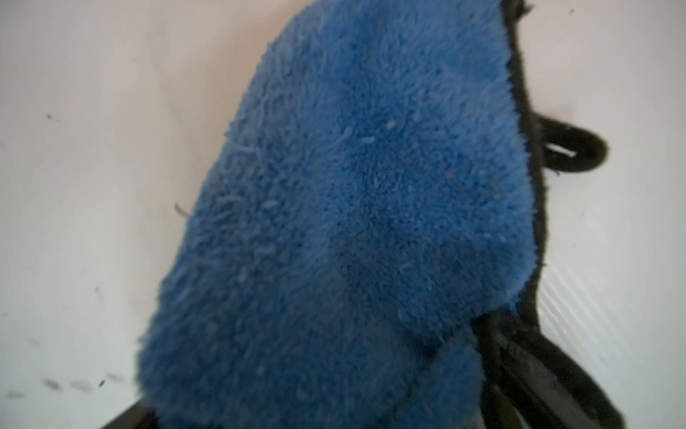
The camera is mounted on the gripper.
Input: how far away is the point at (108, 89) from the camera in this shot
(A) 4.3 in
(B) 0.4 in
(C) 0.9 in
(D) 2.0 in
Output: A
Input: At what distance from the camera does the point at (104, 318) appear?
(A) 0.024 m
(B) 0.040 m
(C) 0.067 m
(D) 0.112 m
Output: D
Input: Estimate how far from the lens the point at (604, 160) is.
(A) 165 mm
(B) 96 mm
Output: B
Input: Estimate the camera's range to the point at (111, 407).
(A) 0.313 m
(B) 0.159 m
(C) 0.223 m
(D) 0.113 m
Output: D
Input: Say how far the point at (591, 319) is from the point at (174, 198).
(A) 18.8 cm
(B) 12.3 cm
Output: A
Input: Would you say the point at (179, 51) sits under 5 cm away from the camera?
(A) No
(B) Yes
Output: A
